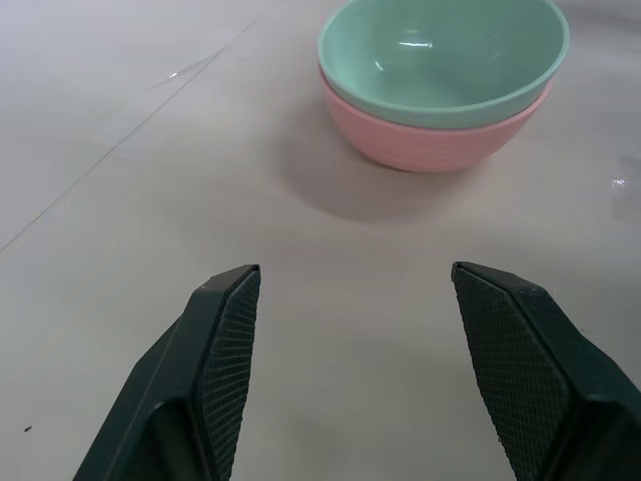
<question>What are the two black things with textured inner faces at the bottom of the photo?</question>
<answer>Gripper fingers</answer>
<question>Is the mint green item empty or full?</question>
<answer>Empty</answer>
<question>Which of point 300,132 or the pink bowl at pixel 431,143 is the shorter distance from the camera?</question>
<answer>the pink bowl at pixel 431,143</answer>
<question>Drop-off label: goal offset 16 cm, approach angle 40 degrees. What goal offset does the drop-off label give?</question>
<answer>16 cm</answer>
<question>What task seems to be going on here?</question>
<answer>Bowls seem to be getting stacked one inside another.</answer>
